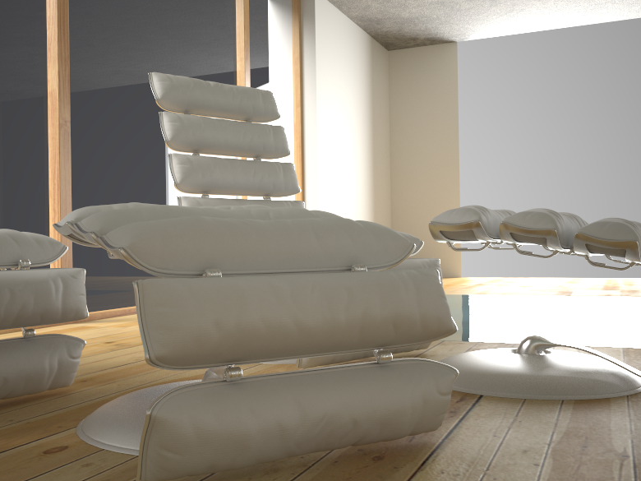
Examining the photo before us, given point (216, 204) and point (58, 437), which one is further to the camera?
point (216, 204)

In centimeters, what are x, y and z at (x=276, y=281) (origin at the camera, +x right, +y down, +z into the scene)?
(-7, 6, 110)

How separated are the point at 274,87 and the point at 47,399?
4215 millimetres

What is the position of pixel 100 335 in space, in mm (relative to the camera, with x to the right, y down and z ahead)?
(-889, 382, 2904)

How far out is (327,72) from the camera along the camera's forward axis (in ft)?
20.4

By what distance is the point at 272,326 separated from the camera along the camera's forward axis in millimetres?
1061

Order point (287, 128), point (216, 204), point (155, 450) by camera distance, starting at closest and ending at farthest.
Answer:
point (155, 450)
point (216, 204)
point (287, 128)

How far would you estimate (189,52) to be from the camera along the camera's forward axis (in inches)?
175

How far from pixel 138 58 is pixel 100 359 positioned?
2.21m

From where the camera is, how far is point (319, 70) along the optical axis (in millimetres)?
6041

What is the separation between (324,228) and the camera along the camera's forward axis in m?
1.28

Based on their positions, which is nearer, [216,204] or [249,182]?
[216,204]

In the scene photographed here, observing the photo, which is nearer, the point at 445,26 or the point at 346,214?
the point at 346,214

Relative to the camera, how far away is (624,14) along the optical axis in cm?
691

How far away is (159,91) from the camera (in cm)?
251

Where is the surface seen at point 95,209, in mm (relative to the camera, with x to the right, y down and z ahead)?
(-434, -60, 1387)

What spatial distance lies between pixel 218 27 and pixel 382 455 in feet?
13.3

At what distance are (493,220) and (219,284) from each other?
3.03 feet

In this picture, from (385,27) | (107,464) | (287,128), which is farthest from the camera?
(385,27)

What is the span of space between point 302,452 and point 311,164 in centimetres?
496

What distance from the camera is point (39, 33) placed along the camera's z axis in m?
3.25

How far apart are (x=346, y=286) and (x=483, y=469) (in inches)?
13.6

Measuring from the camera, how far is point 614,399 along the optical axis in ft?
5.32
